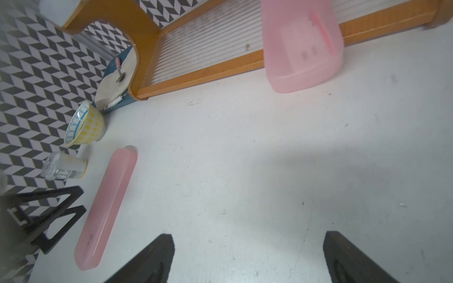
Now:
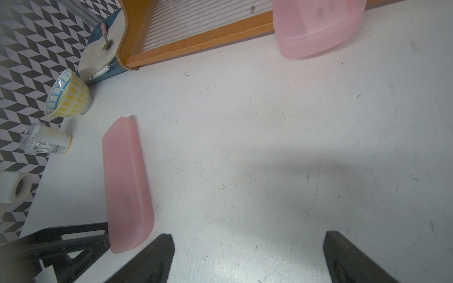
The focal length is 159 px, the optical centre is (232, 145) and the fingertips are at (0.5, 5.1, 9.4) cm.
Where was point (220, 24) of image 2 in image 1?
[219, 60]
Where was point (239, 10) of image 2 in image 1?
[235, 47]
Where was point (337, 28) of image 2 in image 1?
[321, 67]
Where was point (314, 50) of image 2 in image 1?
[301, 86]
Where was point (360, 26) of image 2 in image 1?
[343, 62]
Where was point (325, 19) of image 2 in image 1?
[309, 61]
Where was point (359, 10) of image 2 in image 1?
[338, 53]
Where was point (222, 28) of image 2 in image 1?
[221, 64]
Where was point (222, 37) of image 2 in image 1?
[221, 72]
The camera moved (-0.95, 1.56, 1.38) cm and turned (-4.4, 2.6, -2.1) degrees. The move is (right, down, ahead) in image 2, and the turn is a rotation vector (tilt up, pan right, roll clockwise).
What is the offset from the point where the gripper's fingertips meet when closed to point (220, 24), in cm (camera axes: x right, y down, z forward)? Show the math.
Match in image 1: (219, 60)
Lens distortion: small, but non-square pixels can throw off triangulation
Depth by eye ≈ 23.5 cm
Right of the camera ≈ -1.9 cm
Down from the camera ≈ -16.8 cm
From the fingertips = (right, down, depth) − fingertips = (-1.9, -16.8, 23.5) − (0.5, 5.1, 9.4) = (-2.4, -21.9, 14.1) cm
Would closing now pinch that exact spot? no
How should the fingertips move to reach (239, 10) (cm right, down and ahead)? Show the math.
Match in image 1: (235, 47)
Lens distortion: small
Without the rotation = (235, 47) rotated by (4.4, -2.6, 2.1) degrees = (232, 29)
Disparity in y = 29 − 10 = 19 px
Pixels from centre = 29 − 145 = -116 px
Depth = (focal length × move down − pixels from centre × move ahead) ÷ disparity = (159 × 1.56 − (-116) × 1.38) ÷ 19 = (248.04 − (-160.08)) ÷ 19 = 408.12 ÷ 19 = 21.5 cm
Right of the camera ≈ 0.9 cm
Down from the camera ≈ -17.2 cm
From the fingertips = (right, down, depth) − fingertips = (0.9, -17.2, 21.5) − (0.5, 5.1, 9.4) = (0.4, -22.3, 12.1) cm
Would closing now pinch that exact spot? no
